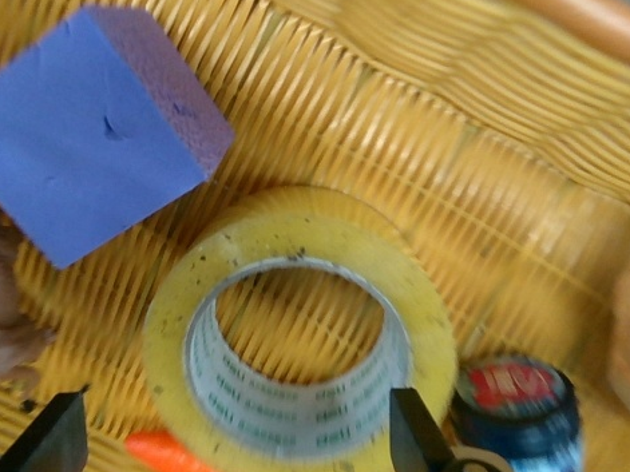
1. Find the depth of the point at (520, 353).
8.9 inches
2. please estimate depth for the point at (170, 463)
9.1 inches
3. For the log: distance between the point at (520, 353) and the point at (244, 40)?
6.7 inches
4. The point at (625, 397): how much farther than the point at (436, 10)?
2.2 inches
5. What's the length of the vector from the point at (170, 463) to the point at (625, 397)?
7.4 inches
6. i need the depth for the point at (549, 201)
8.0 inches
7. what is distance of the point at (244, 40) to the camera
7.3 inches
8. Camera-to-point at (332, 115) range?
7.7 inches
